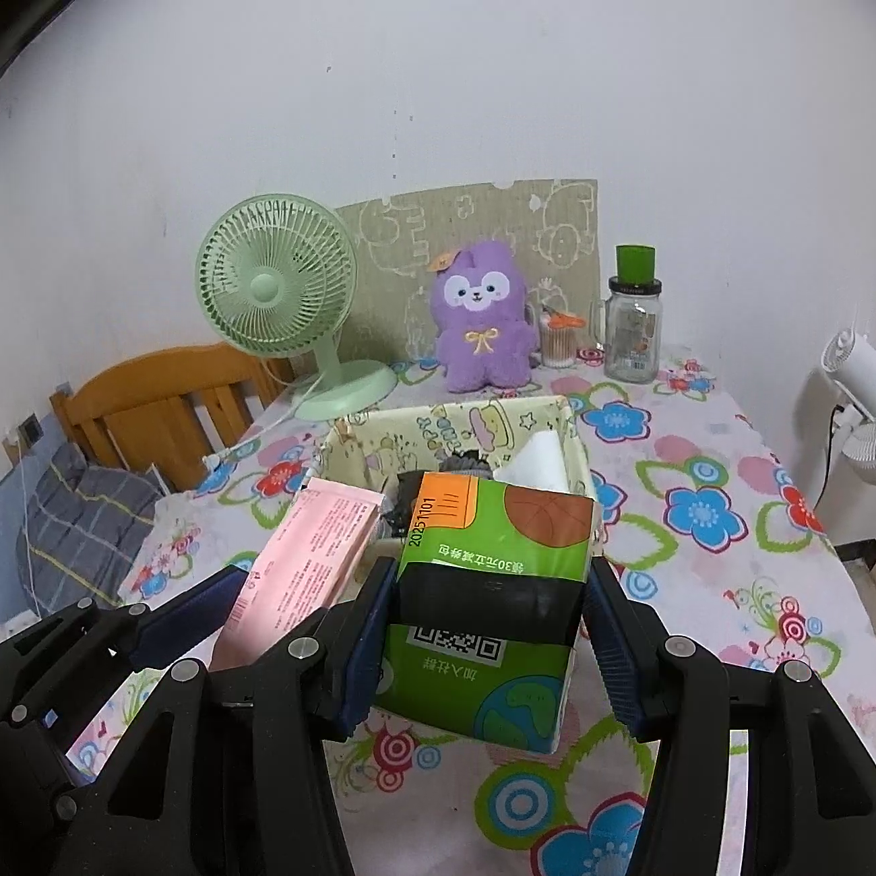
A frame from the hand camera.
To get the purple plush toy sharp after focusing on the green pack, would the focus have to move closer in? Format: JSON Answer: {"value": "no"}
Quick one: tapping the green lid to move it farther from the green pack. left or right side, as seen in the image? Format: JSON Answer: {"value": "left"}
If the green pack's image x-coordinate (increasing rightward) were mistakenly reported using the green lid's, would the value be too small or too large? Format: JSON Answer: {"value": "too large"}
Cutting a taut straight cable from the camera to each object, which object, the purple plush toy or the green pack, gets the shorter cable? Format: JSON Answer: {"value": "the green pack"}
